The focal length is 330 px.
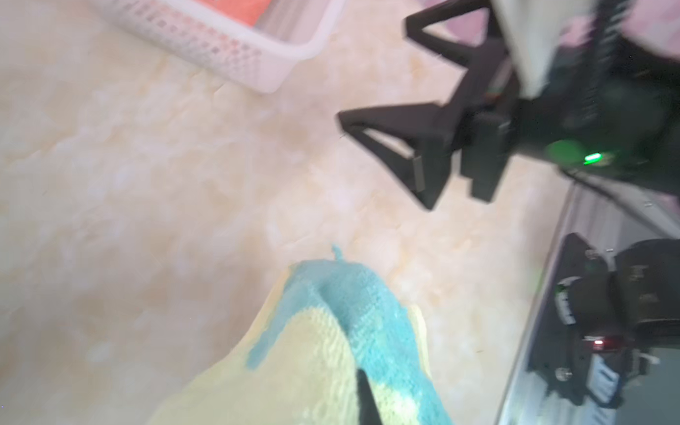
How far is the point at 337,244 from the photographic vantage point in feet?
1.121

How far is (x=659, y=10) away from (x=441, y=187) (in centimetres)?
50.9

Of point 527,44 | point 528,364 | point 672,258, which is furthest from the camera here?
point 528,364

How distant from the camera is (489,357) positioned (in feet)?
1.171

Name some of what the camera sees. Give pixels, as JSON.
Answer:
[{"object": "pale yellow-green towel", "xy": [316, 365]}]

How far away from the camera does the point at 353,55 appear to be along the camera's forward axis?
445 mm

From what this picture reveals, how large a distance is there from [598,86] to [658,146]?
3.6 centimetres

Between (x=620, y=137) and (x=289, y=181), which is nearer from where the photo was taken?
(x=620, y=137)

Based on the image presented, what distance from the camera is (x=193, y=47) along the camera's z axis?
32.4 cm

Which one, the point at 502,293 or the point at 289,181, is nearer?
the point at 289,181

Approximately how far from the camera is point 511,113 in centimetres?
14.8

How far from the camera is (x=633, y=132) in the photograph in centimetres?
14.0

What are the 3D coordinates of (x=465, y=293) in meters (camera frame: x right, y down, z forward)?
(0.142, 0.085, 0.374)

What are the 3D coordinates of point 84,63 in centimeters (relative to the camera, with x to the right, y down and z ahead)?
(-24.9, -13.6, 31.9)

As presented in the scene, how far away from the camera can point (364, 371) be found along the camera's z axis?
8.9 cm

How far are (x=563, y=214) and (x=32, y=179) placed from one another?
2.013 ft

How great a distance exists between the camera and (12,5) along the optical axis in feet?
1.032

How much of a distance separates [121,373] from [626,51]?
0.356 metres
